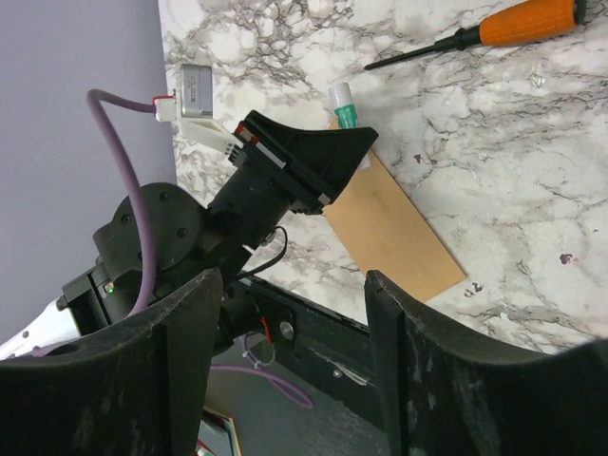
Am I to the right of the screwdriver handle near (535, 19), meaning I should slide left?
No.
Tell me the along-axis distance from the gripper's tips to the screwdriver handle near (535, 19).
19.4 cm.
